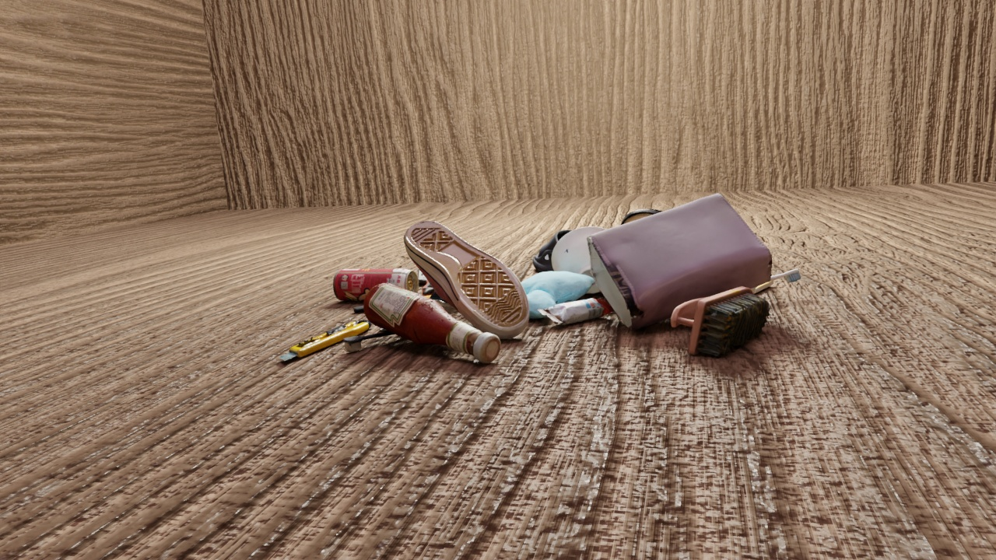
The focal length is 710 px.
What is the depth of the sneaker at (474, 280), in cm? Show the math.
Opposite edges: (409, 227), (526, 328)
Actual size across the line of sight ≈ 21.1 cm
Size in the image = √((526 − 409)² + (328 − 227)²) = 155 px
Depth = focal length × actual size / size in the image = 710 × 21.1 / 155 = 96.7 cm
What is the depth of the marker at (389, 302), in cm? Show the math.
Opposite edges: (365, 300), (419, 299)
Actual size across the line of sight ≈ 8.3 cm
Size in the image = √((419 − 365)² + (300 − 299)²) = 54 px
Depth = focal length × actual size / size in the image = 710 × 8.3 / 54 = 109.1 cm
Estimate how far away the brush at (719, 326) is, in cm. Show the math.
Opposite edges: (671, 326), (766, 301)
Actual size across the line of sight ≈ 11.5 cm
Size in the image = √((766 − 671)² + (326 − 301)²) = 98 px
Depth = focal length × actual size / size in the image = 710 × 11.5 / 98 = 83.3 cm
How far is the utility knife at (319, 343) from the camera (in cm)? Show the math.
Opposite edges: (279, 358), (369, 322)
Actual size across the line of sight ≈ 12.5 cm
Size in the image = √((369 − 279)² + (358 − 322)²) = 97 px
Depth = focal length × actual size / size in the image = 710 × 12.5 / 97 = 91.5 cm
